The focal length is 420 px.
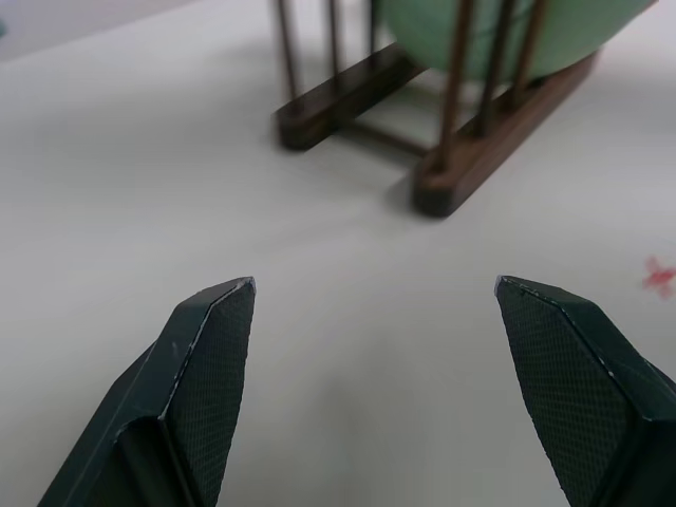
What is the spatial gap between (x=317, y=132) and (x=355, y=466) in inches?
7.23

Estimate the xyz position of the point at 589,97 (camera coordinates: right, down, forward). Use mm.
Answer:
(159, -101, 261)

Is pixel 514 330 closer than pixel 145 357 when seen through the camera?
No

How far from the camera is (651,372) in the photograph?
0.206ft

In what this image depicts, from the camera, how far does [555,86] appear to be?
0.798ft

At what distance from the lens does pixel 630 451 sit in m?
0.059

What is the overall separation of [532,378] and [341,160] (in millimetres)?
168

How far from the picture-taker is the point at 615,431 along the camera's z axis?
0.202 ft

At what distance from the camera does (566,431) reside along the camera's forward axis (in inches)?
2.89

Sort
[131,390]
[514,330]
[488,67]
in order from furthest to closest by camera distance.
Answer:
[488,67]
[514,330]
[131,390]

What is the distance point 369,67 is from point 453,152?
0.103 meters

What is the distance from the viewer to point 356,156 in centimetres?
23.2

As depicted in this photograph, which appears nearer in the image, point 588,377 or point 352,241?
point 588,377

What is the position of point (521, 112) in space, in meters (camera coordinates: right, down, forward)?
(0.099, -0.079, 0.225)

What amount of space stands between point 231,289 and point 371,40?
0.234 metres

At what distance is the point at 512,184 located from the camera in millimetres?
210

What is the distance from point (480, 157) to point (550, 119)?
8.0cm

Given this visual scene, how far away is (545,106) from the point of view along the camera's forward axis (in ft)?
0.786

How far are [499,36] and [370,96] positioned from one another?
0.101m

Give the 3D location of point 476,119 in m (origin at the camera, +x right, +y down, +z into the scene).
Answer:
(0.069, -0.068, 0.207)

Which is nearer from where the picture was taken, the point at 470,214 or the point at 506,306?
the point at 506,306

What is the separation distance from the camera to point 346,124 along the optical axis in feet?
0.796

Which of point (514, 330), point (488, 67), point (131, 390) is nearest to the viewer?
point (131, 390)
